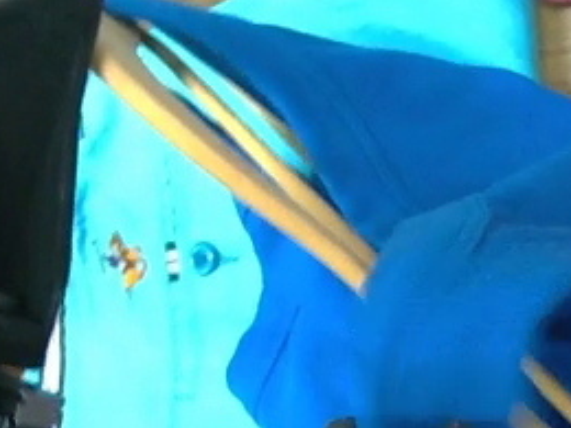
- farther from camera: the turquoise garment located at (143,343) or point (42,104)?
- The turquoise garment located at (143,343).
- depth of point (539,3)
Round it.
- 34cm.
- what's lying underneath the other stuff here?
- it's bright turquoise fabric.
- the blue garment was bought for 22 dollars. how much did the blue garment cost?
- it cost 22 dollars.
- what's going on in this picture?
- a blurry close-up shows a blue garment with tan wooden-looking bars running by it, over bright turquoise fabric with a few small decorations on it.
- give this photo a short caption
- blue clothing and tan bars over turquoise cloth.
